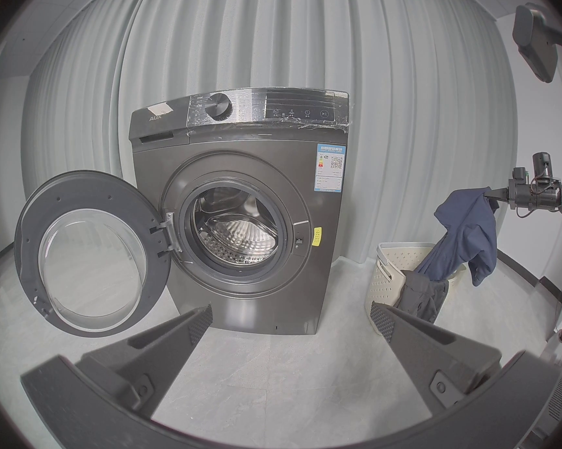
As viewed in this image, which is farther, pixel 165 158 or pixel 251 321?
pixel 251 321

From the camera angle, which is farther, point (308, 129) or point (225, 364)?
point (225, 364)

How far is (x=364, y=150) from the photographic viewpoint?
2.847 ft

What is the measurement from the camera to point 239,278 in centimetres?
51.4

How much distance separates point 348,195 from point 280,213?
2.271 ft

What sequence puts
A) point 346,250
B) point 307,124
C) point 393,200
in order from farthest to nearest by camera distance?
point 346,250, point 393,200, point 307,124

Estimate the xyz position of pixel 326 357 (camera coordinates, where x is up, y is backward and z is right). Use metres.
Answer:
(-0.512, -0.532, 0.168)

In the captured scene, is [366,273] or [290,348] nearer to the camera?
[290,348]

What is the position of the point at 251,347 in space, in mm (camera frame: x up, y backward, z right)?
(-488, -574, -122)

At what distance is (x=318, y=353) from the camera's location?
1.807 ft

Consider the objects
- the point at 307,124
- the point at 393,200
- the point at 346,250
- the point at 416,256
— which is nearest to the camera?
the point at 307,124

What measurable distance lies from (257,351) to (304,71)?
4.227 ft

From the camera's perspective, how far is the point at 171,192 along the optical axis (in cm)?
42.2

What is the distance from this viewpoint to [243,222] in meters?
0.760

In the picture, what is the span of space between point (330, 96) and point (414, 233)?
1.157 m

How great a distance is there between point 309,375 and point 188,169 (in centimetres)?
76.3

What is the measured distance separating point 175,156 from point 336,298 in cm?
91.3

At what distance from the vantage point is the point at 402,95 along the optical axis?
0.686 metres

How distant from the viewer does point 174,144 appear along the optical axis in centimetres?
35.9

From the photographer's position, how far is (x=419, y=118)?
74.9 centimetres

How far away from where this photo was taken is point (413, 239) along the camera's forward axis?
3.404 ft

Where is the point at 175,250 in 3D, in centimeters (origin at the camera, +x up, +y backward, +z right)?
(-8.5, -49.6, -34.5)

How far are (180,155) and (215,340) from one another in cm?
68.9
